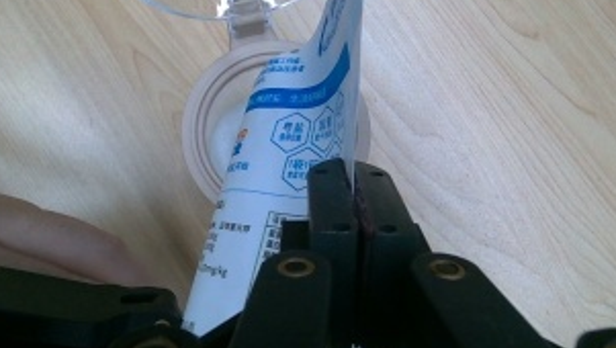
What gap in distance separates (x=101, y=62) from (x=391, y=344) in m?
0.259

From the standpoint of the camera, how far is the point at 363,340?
0.278 ft

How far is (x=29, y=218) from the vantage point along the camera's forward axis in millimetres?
155

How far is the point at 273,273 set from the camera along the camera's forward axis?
0.240 feet

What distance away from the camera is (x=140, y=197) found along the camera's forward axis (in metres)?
0.268

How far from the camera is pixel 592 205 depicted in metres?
0.289

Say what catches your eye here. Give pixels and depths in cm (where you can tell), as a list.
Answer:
- blue-printed pouch (295,129)
- tub (205,129): 18.5 cm

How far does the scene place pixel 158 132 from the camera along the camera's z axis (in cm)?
27.3

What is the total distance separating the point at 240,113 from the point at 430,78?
0.149 meters

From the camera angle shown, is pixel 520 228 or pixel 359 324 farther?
pixel 520 228

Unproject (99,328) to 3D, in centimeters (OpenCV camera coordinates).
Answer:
(-5.4, 4.0, 11.3)

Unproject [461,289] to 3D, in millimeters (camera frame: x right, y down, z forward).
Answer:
(24, 18, 69)

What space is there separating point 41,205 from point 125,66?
0.098m

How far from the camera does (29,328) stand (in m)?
0.110

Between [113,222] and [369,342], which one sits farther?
[113,222]

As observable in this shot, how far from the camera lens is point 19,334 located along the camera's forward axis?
0.110 metres

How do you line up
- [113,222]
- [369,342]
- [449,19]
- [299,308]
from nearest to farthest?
[299,308] < [369,342] < [113,222] < [449,19]

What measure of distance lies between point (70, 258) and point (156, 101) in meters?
0.139
